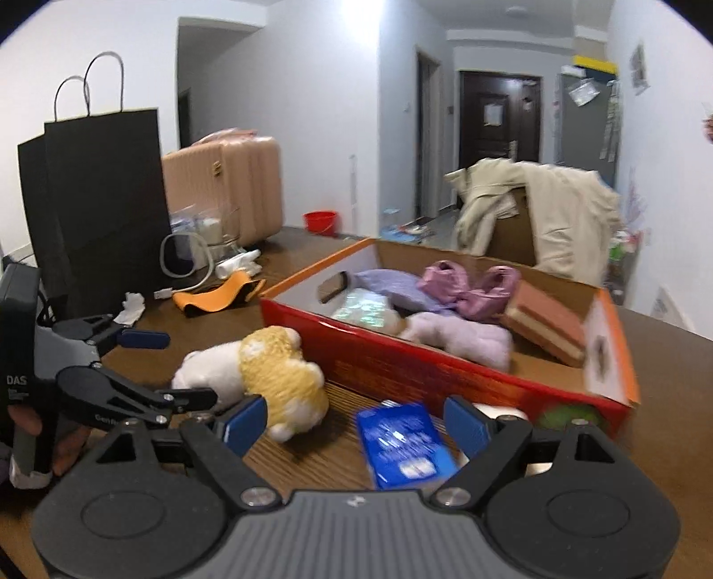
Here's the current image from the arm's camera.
How much greater is the camera distance to the spot at (559,136) than to the spot at (414,272)?
(1) 2.78 meters
(2) 1.59 meters
2
How far back from the lens is the spot at (360,313)?
(1) 0.30 meters
(2) 0.19 meters
1
I'm checking: the spot at (189,441) further than 0.06 meters from the camera?
(1) Yes
(2) No
1
Distance of the spot at (444,83) relative to the spot at (414,272)?
(1) 4.23 meters
(2) 2.13 meters
1
Length of the straight line joining the spot at (390,231) and the spot at (189,441)?
(1) 3.03 meters
(2) 5.70 meters
(3) 10.74 meters
1
What's the length of the vector from the spot at (449,106) to the spot at (360,313)?
(1) 0.59 meters
(2) 2.31 meters
(3) 4.57 meters
(4) 1.17 meters
3
